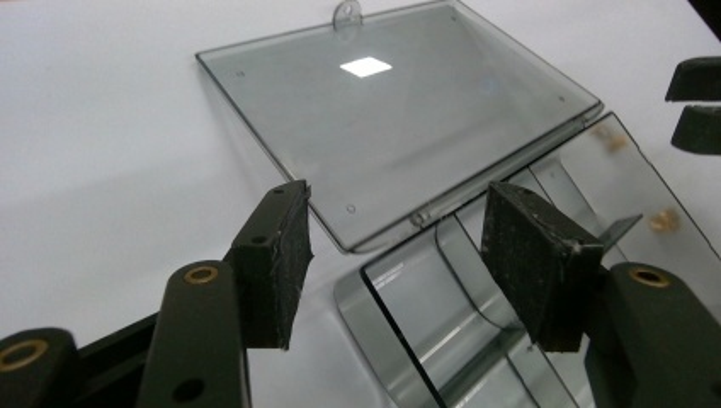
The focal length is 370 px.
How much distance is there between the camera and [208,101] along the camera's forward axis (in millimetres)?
173

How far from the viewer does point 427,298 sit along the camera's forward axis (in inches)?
6.89

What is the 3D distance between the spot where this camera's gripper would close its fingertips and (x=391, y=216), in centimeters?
3.7

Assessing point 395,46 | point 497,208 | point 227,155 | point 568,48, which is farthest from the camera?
point 568,48

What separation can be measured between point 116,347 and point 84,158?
0.117 metres

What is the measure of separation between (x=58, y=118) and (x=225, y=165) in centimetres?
6.6

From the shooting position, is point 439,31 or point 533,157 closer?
point 533,157

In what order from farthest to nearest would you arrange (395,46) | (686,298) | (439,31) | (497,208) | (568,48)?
(568,48)
(439,31)
(395,46)
(497,208)
(686,298)

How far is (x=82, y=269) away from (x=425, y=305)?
0.140 m

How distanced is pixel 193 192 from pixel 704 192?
370mm

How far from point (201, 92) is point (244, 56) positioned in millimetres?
31

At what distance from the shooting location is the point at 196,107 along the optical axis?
16.9 centimetres

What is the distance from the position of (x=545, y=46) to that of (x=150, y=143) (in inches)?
11.18

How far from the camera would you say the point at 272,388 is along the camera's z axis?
5.55 inches

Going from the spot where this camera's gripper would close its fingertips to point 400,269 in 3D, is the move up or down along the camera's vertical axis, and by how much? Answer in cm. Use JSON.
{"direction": "down", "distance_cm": 2.9}

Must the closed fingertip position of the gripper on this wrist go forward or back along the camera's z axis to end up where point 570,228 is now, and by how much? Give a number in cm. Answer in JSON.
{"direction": "back", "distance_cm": 3.7}

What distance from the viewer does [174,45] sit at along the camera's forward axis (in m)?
0.176

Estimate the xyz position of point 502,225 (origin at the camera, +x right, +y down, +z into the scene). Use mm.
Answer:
(35, 5, 91)

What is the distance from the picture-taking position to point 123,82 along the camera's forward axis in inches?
6.37

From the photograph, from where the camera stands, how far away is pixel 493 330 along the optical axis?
180 mm

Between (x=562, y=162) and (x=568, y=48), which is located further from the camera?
(x=568, y=48)

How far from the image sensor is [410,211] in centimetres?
15.0

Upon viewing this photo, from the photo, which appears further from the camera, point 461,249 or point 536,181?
point 536,181

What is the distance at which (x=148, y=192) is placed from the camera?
0.150 metres

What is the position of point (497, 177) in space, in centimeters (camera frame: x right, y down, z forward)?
(5.9, -1.1, 15.8)

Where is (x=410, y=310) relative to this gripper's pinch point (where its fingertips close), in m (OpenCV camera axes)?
(0.013, 0.047, 0.059)

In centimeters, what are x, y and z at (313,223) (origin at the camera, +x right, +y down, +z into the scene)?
(-2.2, 0.9, 17.0)
